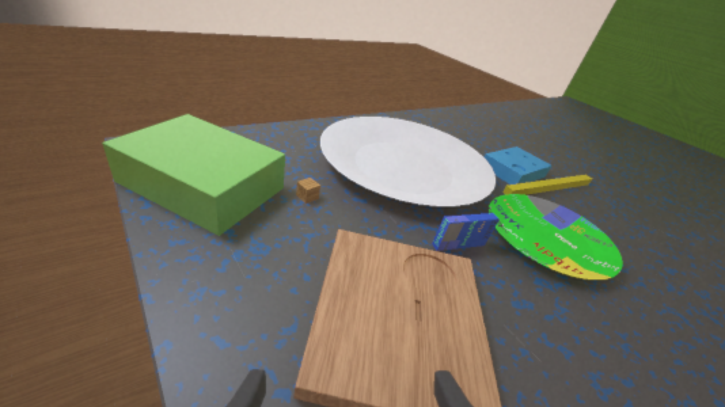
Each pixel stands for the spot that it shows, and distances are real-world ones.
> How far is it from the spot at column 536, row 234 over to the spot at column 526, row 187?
approx. 10.0 centimeters
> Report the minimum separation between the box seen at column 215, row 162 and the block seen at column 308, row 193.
approx. 1.9 centimeters
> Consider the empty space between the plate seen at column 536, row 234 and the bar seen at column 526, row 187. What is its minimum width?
approx. 1.2 centimeters
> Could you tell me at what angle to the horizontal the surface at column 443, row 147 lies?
approx. 23 degrees
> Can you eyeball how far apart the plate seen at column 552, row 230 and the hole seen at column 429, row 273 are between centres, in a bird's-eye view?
approx. 19.8 centimeters
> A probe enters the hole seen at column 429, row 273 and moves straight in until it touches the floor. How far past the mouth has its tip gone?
approx. 0.3 centimeters
